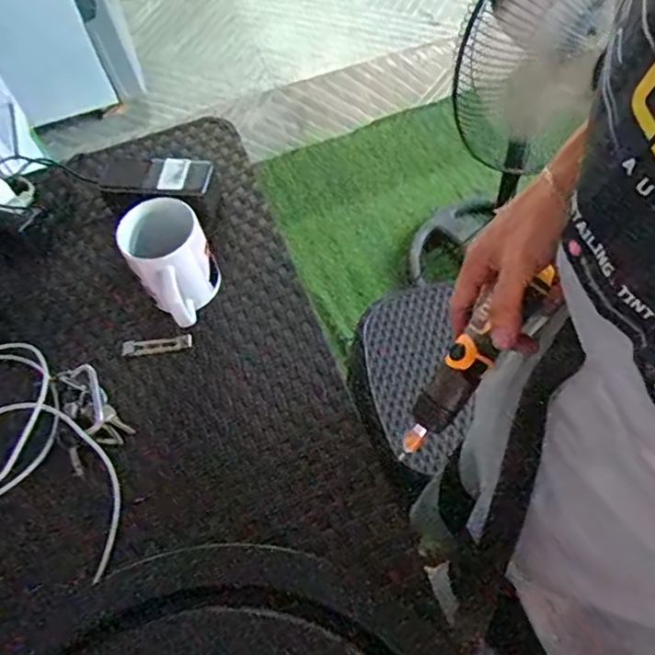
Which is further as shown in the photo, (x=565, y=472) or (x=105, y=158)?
(x=105, y=158)

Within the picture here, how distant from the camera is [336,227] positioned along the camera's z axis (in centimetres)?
156.8

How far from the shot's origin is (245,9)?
1717 mm

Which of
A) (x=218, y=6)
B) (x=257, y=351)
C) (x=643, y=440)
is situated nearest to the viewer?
(x=643, y=440)

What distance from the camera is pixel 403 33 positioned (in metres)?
1.67

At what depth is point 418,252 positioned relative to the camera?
151.8 cm

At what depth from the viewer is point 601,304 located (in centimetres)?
28.2

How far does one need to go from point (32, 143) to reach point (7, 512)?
1.01m

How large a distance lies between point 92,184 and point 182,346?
254 mm

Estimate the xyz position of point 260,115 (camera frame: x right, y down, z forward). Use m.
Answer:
(-0.180, -0.572, 1.587)

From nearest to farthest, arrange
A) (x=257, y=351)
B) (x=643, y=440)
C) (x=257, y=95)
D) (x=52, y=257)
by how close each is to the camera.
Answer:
(x=643, y=440), (x=257, y=351), (x=52, y=257), (x=257, y=95)

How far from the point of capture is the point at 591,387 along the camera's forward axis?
34.9 cm

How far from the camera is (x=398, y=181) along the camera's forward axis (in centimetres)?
163.5

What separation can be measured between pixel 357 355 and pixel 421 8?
132.6cm

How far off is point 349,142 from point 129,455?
53.00 inches

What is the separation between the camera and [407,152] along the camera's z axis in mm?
1682

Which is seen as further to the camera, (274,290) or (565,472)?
(274,290)

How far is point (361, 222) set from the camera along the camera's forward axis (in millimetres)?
1565

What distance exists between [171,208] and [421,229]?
103.1 centimetres

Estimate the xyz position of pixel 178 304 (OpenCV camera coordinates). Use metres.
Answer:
(-0.149, -0.023, 0.585)

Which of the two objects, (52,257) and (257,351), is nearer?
(257,351)

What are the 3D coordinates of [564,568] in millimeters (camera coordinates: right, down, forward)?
(158, 161, 391)

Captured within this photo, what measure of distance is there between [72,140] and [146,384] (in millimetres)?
1071
